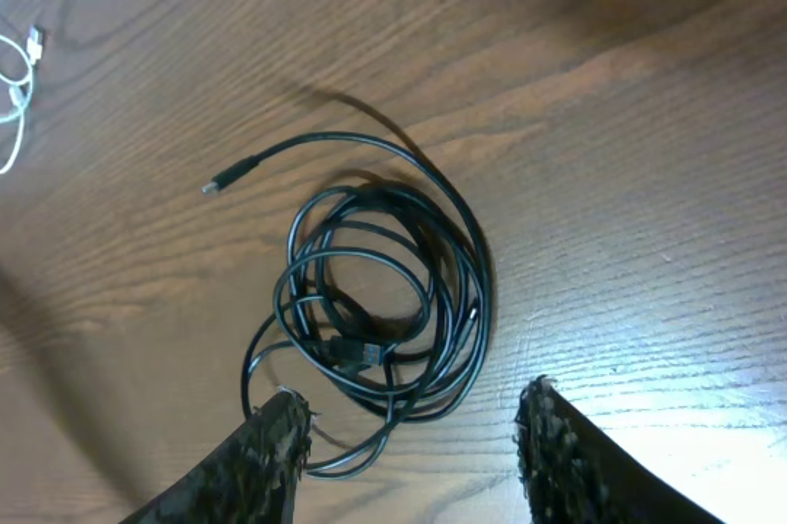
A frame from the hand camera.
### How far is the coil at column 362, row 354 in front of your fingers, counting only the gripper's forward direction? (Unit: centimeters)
16.7 centimeters

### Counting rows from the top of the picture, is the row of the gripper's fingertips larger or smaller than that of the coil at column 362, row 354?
Larger

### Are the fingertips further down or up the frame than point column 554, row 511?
Up

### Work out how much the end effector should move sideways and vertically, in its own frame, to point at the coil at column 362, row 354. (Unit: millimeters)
Left by 25 millimeters / down by 102 millimeters

